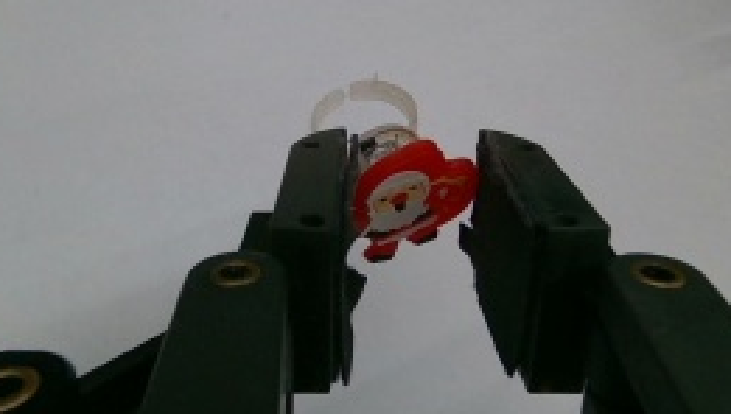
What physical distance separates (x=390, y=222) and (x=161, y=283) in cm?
9.0

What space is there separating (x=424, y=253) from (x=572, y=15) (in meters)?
0.165

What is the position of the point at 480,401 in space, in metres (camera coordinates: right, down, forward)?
(0.032, 0.053, 0.169)

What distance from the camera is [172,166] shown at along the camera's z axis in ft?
0.632

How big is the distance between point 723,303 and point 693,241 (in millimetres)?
170

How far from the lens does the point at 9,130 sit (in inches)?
7.41

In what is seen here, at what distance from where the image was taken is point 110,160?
7.44 inches

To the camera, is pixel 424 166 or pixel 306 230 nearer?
pixel 306 230

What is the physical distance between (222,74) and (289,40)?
33mm

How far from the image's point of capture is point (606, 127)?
24.5 centimetres

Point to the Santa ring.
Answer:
(413,191)

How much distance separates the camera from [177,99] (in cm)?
20.9

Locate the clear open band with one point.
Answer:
(368, 102)

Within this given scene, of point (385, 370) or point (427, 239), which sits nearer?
point (427, 239)

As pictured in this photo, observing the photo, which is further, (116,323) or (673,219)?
(673,219)

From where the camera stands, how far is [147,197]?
0.184 m

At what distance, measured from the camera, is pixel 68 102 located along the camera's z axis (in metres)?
0.199

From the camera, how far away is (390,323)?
0.177 metres

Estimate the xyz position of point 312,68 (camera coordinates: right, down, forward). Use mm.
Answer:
(-20, -53, 231)
